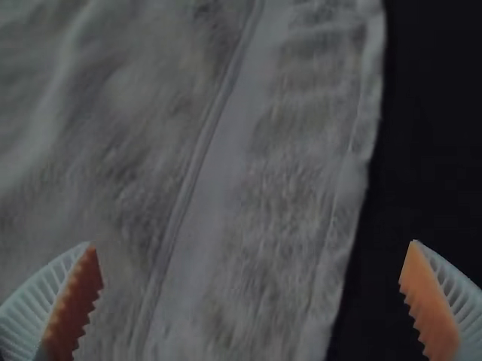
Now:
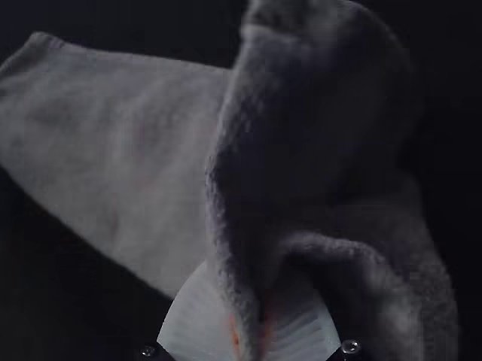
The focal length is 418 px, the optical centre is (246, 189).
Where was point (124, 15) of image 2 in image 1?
out of view
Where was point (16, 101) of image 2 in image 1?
out of view
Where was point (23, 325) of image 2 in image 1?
out of view
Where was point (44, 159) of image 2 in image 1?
out of view
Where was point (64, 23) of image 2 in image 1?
out of view
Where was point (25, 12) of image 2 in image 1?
out of view
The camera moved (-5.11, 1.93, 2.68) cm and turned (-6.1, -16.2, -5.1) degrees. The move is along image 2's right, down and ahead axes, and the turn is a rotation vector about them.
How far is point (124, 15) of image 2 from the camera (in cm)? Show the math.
Match in image 1: out of view, so can't triangulate
Estimated depth ≈ 28.7 cm
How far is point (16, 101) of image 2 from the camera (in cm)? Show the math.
Match in image 1: out of view, so can't triangulate
Estimated depth ≈ 26.4 cm
